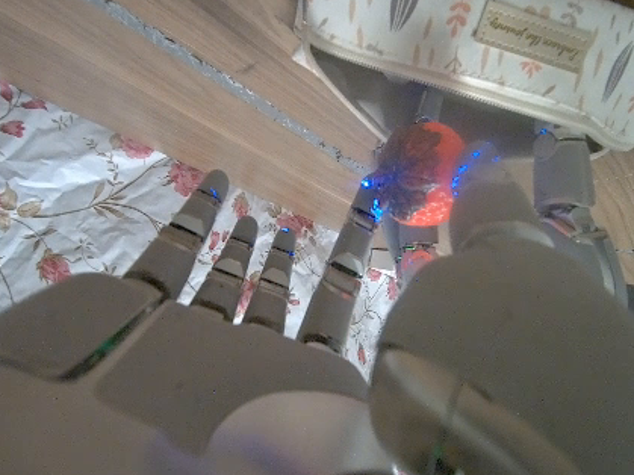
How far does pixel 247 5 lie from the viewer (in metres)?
0.197

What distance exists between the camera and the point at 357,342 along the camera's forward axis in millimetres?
729

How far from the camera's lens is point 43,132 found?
395mm

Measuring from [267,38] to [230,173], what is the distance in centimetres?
29.6

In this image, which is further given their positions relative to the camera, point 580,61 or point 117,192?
point 117,192

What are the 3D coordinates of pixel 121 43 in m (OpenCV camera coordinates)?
(-0.151, -0.138, 0.255)

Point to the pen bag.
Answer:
(501, 38)

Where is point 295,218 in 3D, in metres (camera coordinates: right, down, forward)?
(-0.043, -0.033, 0.646)

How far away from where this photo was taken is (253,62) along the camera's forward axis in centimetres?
24.6

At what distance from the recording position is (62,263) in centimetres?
40.8

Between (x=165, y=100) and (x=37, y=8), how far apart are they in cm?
11.0

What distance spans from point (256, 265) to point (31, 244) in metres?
0.310

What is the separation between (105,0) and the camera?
0.216 m

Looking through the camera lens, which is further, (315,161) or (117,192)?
(117,192)

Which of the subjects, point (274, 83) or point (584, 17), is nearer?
point (584, 17)

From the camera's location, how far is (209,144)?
0.413 metres

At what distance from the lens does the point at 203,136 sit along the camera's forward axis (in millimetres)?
393

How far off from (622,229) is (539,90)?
30.6 centimetres
